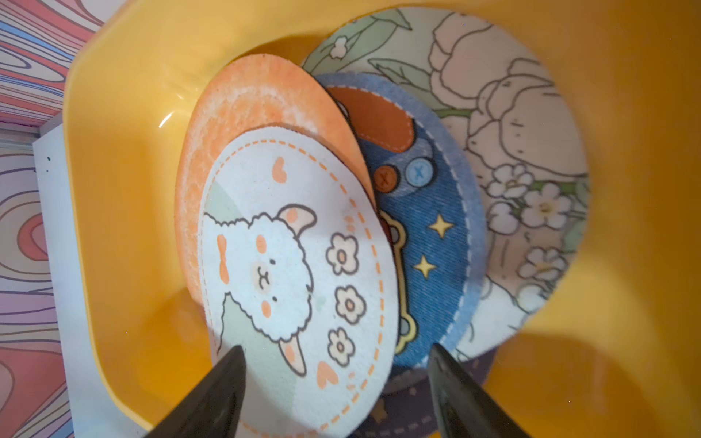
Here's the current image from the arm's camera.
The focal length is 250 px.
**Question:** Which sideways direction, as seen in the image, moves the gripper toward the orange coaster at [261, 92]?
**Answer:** left

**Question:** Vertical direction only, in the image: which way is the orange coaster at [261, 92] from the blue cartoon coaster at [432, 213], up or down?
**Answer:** up

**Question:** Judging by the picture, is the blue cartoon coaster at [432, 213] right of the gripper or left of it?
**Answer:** right

